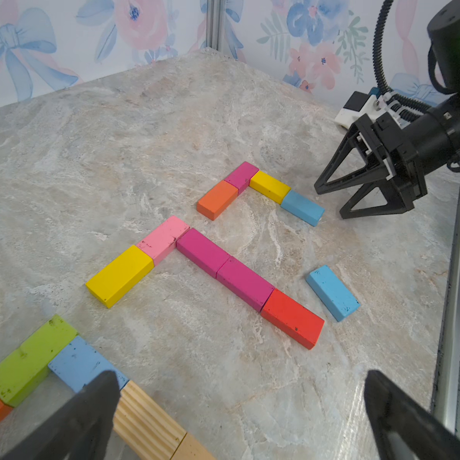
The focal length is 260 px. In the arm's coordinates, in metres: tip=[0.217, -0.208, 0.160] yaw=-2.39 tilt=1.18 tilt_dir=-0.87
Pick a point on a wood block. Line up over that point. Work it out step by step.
Wood block: pixel (150, 422)
Spot straight below the gripper: (219, 429)
Offset right in the image ≈ -0.052 m
Offset up in the image ≈ 0.002 m
Image right, in the arm's axes = (cos(yaw), sin(yaw)) = (cos(-2.39), sin(-2.39)) = (-0.731, -0.683)
Image up, in the arm's axes = (-sin(yaw), cos(yaw)) = (0.683, -0.731)
Move = offset right × image right + offset up × image up = -0.052 × (-0.731, -0.683) + 0.002 × (0.683, -0.731) = (0.039, 0.034) m
Goal = tip + move = (0.217, -0.208) + (0.039, 0.034) = (0.256, -0.174) m
Length of the move = √(0.039² + 0.034²) = 0.052 m
Lined up to begin with (within 0.02 m)? 0.052 ≥ 0.02, so no
